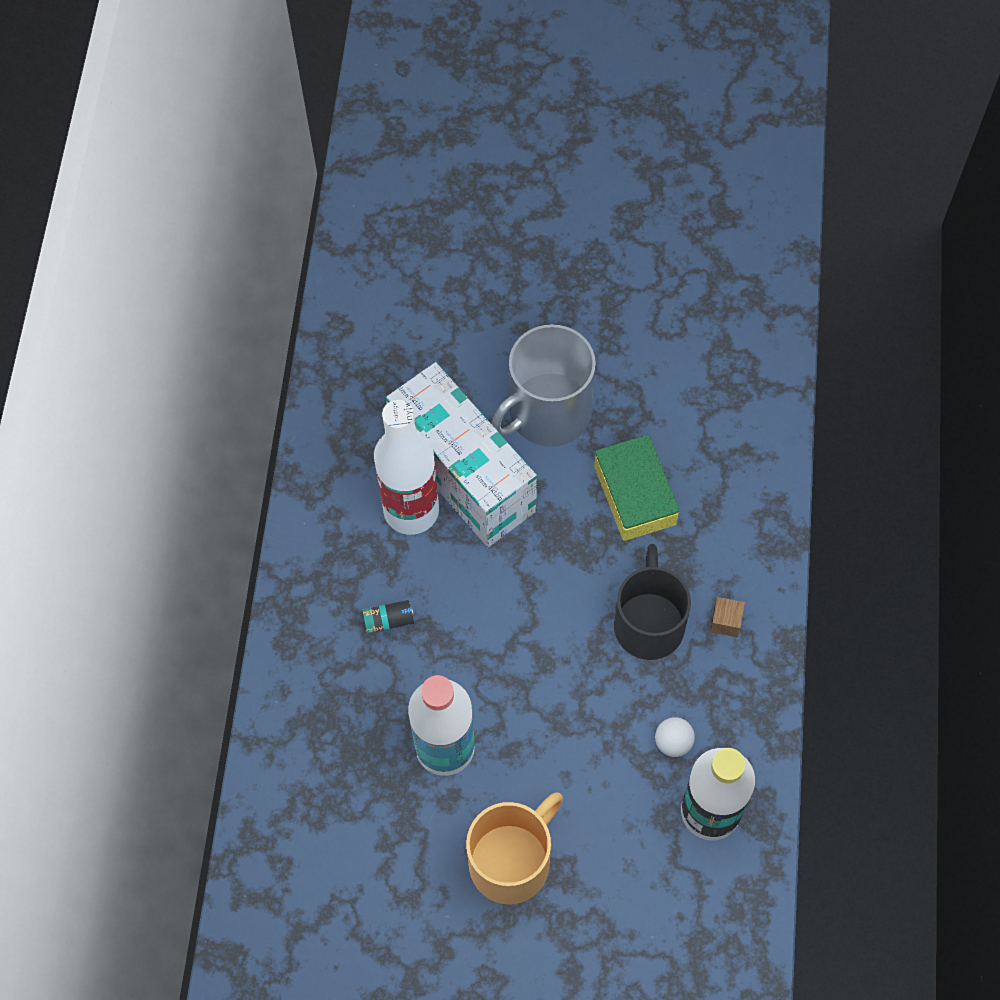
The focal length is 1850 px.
Distance of the mug seen at (511,850) from the lens?
Answer:
1.84m
What's the depth of the bottle seen at (442,726) in this frame?
Answer:
1.75m
Checking: how far is the battery seen at (388,616) from my camera right now?
Answer:
1.92m
Please verify whether the lens is less than 3.4m from pixel (310,331).
Answer:
yes
Report the depth value at pixel (174,428).
Answer:
2.19m
